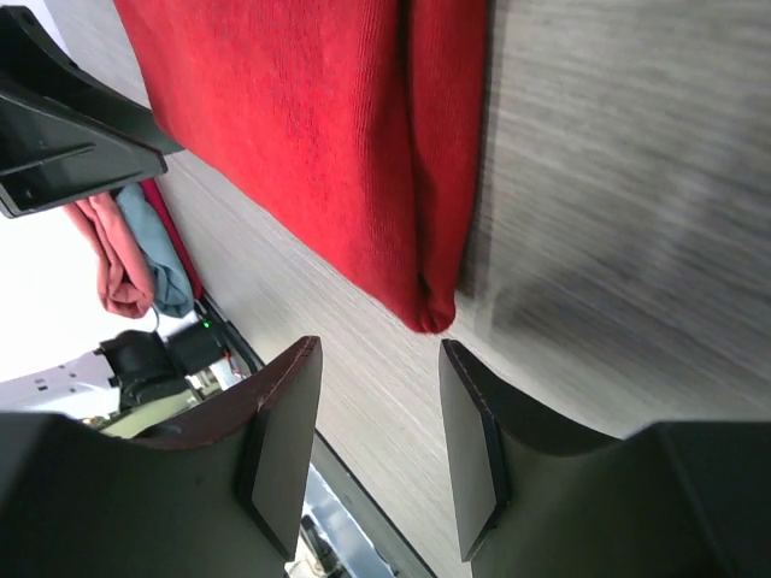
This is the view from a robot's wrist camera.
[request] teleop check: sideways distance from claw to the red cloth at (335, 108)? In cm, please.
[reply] left 1.0
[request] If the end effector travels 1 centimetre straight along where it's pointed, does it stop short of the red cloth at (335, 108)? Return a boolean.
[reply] True
